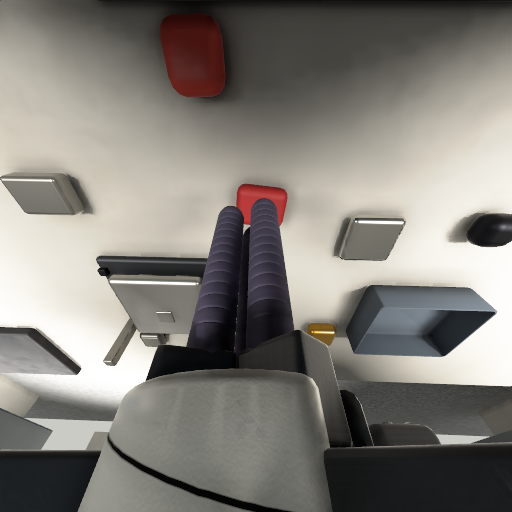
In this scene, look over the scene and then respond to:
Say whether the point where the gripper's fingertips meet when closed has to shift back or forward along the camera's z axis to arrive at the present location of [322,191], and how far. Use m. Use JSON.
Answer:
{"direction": "forward", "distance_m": 0.083}

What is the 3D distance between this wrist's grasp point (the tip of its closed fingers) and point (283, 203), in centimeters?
8.3

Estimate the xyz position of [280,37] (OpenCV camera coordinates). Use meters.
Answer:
(0.019, -0.167, 0.151)

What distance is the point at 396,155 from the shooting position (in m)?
0.197

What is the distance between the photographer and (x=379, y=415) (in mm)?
2955

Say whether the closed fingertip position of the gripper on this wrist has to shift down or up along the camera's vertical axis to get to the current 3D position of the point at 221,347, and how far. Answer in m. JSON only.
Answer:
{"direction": "down", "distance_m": 0.057}

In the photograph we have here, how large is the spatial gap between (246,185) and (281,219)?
0.053 m

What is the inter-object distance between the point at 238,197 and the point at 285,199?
50 millimetres

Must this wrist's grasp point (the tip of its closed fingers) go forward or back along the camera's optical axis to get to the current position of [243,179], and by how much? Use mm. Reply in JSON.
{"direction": "forward", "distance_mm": 78}

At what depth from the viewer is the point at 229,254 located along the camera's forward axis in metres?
0.095

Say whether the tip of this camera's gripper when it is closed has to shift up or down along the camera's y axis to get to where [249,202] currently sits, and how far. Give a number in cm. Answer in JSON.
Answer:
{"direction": "up", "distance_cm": 2.9}

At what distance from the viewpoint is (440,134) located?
18.6 cm

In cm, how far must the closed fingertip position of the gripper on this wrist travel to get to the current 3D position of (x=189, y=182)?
12.0

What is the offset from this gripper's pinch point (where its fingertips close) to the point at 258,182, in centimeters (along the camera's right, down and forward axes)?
(0.7, -5.3, 7.9)

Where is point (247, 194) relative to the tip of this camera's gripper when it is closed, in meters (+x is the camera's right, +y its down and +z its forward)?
(-0.005, -0.036, 0.066)

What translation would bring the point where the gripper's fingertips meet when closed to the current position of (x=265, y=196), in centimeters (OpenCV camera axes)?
(1.4, -3.4, 6.7)

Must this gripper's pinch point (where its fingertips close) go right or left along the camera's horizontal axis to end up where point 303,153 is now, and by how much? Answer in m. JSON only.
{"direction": "right", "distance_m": 0.052}

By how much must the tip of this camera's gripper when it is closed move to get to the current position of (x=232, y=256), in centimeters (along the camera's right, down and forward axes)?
(-0.7, 2.8, -4.3)

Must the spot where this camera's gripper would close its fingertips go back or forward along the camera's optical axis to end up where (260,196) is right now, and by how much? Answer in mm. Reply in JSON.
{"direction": "forward", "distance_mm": 67}

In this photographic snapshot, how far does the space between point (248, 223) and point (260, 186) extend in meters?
0.042
